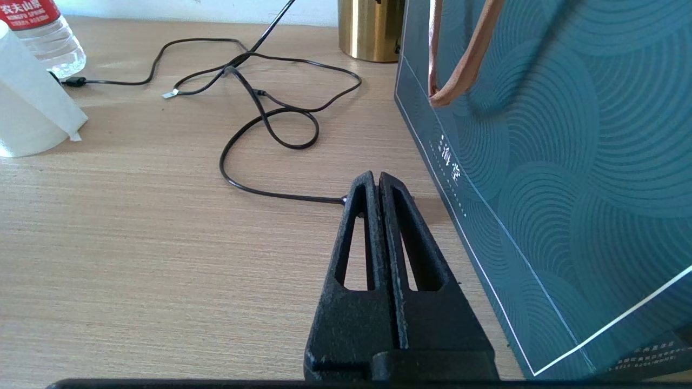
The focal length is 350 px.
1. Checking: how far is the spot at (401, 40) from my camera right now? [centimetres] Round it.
36 cm.
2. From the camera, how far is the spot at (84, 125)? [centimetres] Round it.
38 cm.
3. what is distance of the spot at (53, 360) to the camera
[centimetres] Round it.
21 cm.
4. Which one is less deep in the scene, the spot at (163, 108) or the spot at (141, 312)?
The spot at (141, 312).
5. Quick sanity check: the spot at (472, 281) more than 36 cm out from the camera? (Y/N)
N.
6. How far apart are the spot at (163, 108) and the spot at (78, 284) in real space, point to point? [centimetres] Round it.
23 cm.
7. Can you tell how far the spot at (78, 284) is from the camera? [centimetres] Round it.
25 cm.
